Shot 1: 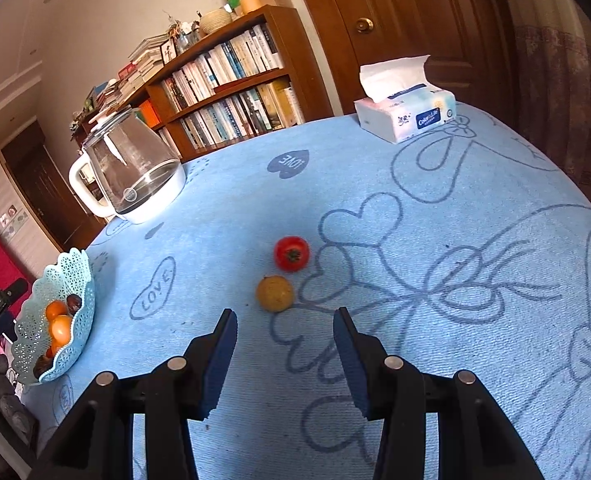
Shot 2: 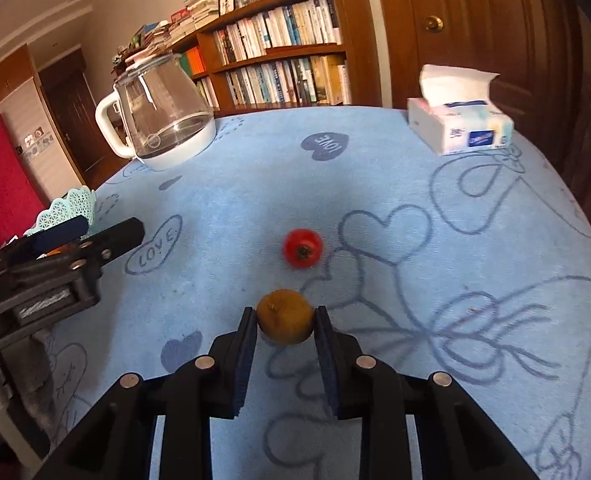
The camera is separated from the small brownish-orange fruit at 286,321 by 10.9cm.
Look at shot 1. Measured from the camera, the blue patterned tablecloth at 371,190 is 23.7cm away.
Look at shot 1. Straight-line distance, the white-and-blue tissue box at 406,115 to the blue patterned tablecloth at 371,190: 13.1cm.
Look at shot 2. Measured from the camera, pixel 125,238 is 12.8cm away.
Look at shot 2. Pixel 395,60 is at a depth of 79.0cm.
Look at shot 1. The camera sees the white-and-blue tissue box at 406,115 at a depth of 27.1cm.
